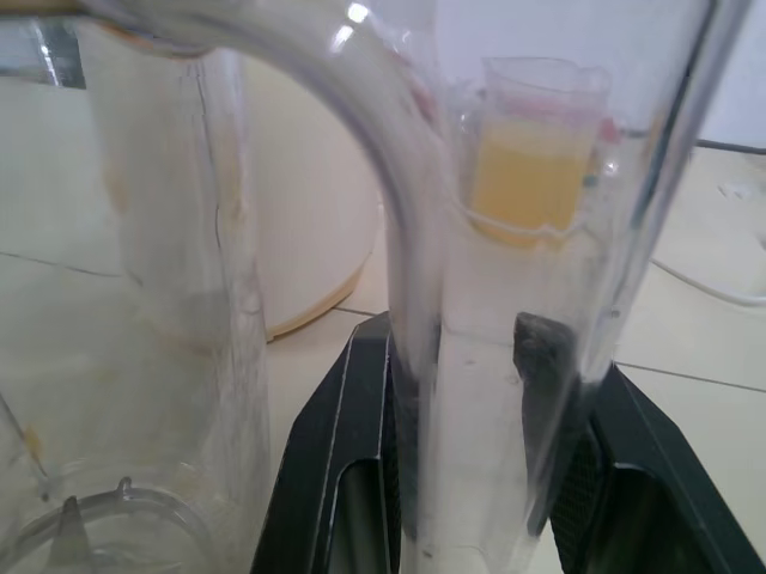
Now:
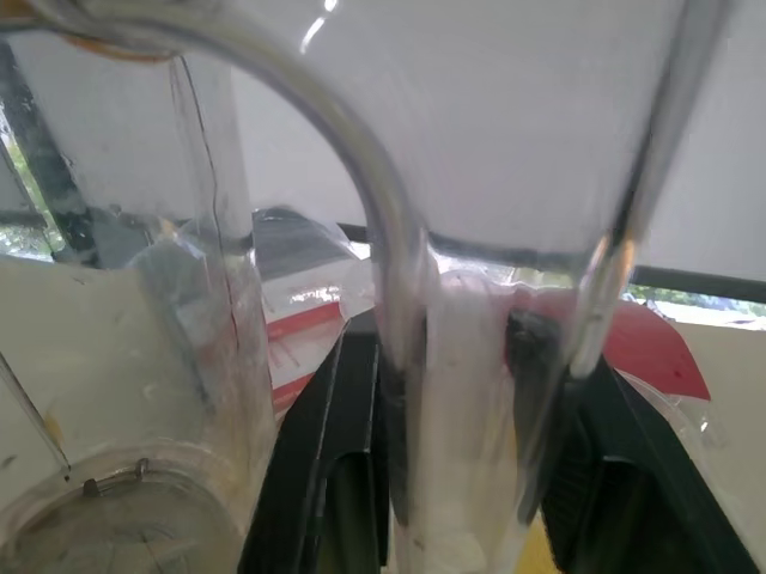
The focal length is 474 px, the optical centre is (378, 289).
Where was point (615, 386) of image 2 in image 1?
on the gripper
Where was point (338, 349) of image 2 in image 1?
on the gripper
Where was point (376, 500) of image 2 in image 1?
on the gripper
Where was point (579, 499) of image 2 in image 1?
on the gripper
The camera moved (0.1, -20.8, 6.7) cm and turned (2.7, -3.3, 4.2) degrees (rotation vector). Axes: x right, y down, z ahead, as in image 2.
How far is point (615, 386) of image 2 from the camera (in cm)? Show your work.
In image 1: it moves with the camera, so can't triangulate
Depth by eye: about 7.1 cm
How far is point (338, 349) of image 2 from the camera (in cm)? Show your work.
In image 1: it moves with the camera, so can't triangulate
Depth by eye: about 7.2 cm
